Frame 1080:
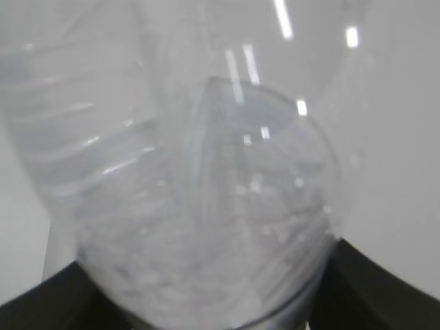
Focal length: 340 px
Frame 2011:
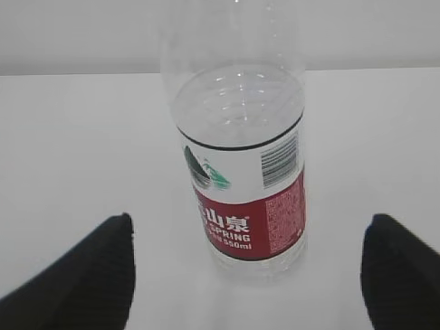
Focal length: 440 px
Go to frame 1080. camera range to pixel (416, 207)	286 mm
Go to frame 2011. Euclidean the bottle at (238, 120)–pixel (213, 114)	11 mm
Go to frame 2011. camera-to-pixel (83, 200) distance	356 mm
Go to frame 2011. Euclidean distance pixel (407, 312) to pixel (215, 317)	195 mm
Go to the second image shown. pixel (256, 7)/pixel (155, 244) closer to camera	pixel (155, 244)
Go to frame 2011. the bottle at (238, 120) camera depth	185 mm
